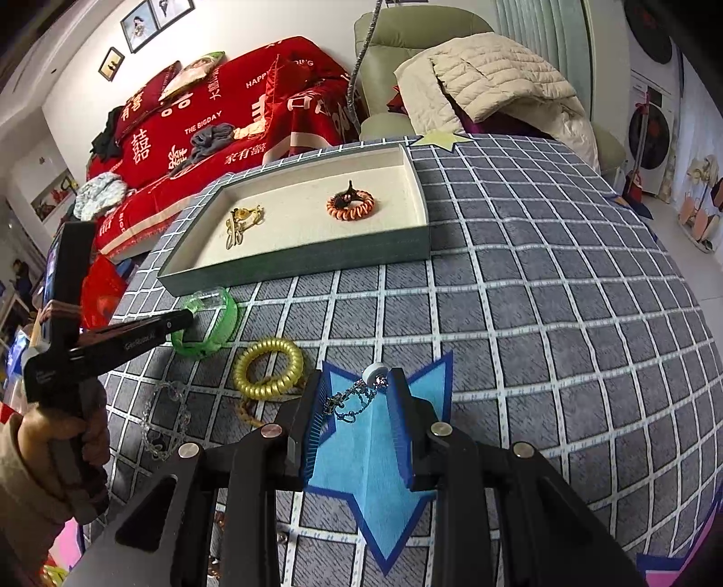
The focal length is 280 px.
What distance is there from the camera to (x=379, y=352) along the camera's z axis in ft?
0.610

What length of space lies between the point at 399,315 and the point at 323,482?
0.126m

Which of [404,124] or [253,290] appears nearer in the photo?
[253,290]

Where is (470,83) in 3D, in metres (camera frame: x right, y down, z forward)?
(0.278, -0.536, 0.455)

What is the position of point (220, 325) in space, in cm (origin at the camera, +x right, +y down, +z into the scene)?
(-11.5, 1.4, 22.1)

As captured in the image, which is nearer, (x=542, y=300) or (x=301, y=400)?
(x=301, y=400)

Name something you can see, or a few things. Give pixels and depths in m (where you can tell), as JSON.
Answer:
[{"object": "quilted jacket", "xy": [492, 86]}, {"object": "green armchair", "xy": [406, 49]}, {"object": "sofa", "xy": [217, 121], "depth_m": 1.264}]

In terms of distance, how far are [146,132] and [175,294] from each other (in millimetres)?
2071

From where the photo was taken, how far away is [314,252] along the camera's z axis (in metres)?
0.227

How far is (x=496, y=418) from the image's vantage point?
0.458 ft

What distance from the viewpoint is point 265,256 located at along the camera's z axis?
23.1 cm

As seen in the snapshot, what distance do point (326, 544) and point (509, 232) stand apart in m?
0.288

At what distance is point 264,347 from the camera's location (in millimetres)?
203

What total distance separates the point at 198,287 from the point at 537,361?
316 mm

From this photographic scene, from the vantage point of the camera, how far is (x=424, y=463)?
0.070 meters

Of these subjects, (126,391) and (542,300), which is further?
(126,391)

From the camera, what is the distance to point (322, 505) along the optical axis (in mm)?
130

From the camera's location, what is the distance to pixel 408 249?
22.2 cm
